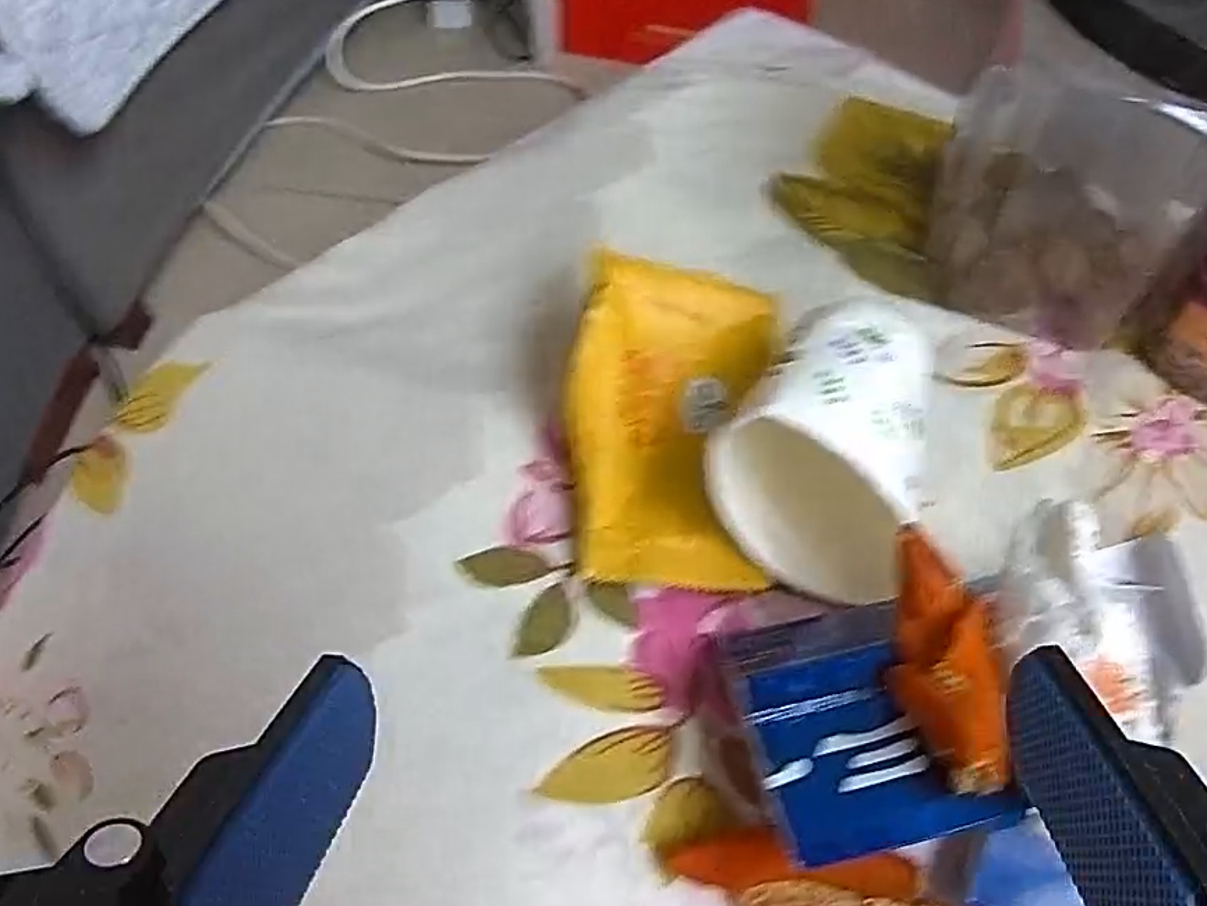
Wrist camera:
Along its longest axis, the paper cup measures 9.6 centimeters.
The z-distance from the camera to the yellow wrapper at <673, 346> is 30.4 centimeters.
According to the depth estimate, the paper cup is 23.8 centimeters from the camera.
